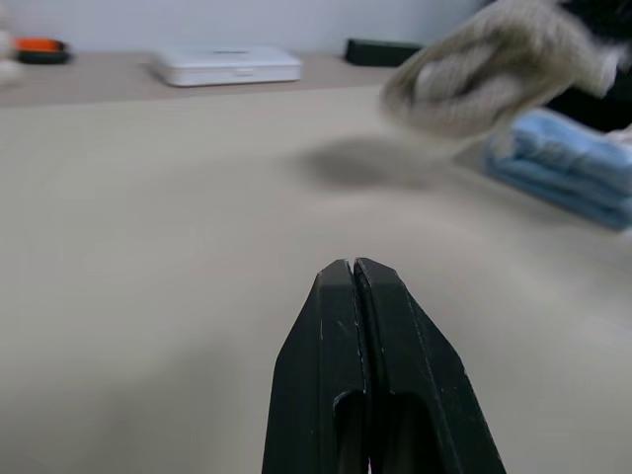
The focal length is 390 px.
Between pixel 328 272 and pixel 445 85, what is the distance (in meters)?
0.202

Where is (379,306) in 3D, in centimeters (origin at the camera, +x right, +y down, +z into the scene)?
(1.1, 1.2, 7.1)

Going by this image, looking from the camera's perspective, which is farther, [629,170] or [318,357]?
[629,170]

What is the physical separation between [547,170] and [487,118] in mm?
170

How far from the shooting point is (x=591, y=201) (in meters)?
0.353

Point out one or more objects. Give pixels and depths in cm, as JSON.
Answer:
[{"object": "lifted towel", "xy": [494, 70], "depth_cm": 23.7}]

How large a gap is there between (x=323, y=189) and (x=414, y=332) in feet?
0.813

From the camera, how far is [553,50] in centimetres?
21.6

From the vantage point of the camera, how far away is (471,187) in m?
0.359

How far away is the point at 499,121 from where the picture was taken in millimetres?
248

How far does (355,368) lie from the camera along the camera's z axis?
6.1 centimetres

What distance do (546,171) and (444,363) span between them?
0.373m

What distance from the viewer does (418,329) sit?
6.7 cm

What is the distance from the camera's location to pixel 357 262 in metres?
0.088

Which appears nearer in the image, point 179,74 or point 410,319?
point 410,319

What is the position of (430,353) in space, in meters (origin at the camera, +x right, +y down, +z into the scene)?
(0.019, 0.019, 0.064)

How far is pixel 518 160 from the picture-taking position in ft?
1.243

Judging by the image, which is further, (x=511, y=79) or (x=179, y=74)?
(x=179, y=74)
